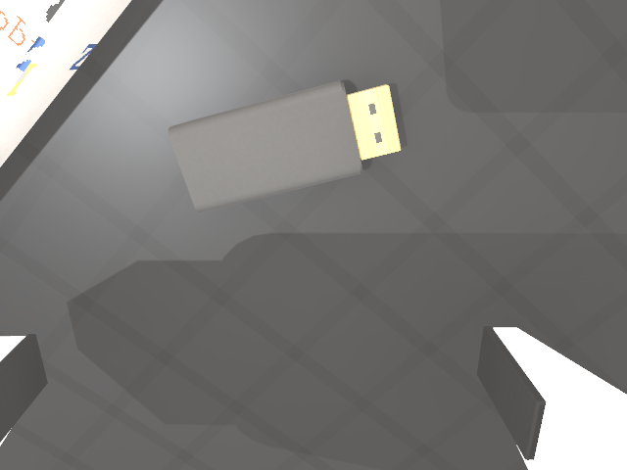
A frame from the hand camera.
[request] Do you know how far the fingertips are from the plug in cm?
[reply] The straight-line distance between the gripper tips and the plug is 5.0 cm.
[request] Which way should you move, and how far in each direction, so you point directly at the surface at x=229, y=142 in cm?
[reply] In the wrist camera view, aligning the jaws with the surface at x=229, y=142 takes a move of 0.6 cm to the left and 5.0 cm up.
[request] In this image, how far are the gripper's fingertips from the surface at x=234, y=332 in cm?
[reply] The surface at x=234, y=332 is located 1.7 cm from the end effector's fingertips.
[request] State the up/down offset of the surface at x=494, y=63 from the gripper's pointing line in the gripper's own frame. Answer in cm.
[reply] Aligning the fingers with the surface at x=494, y=63, as seen in the wrist camera, takes a vertical move of 6.6 cm up.
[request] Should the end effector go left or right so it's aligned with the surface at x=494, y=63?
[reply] Relative to the gripper, the surface at x=494, y=63 is on the right.
